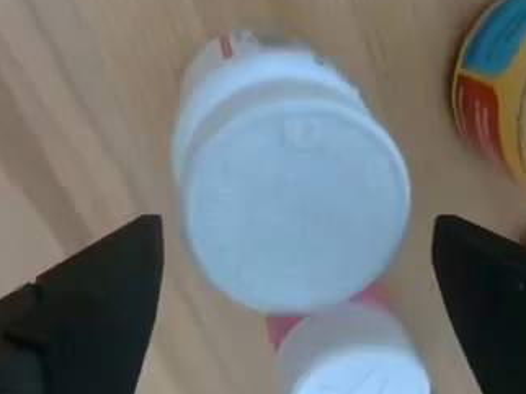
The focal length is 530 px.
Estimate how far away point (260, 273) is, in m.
0.103
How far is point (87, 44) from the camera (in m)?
0.221
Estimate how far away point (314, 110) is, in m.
0.096
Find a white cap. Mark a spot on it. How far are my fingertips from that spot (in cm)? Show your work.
Where the fingertips would meet: at (306, 235), depth ~ 10.9 cm
White cap: at (353, 378), depth ~ 13.2 cm
Forward = object depth - fingertip depth = 13.2 - 10.9 = 2.3 cm
Right of the fingertips ~ 1.4 cm
Down from the fingertips ~ 4.0 cm
Distance = sqrt(forward**2 + right**2 + down**2) = sqrt(2.3**2 + 1.4**2 + 4.0**2) = 4.8 cm
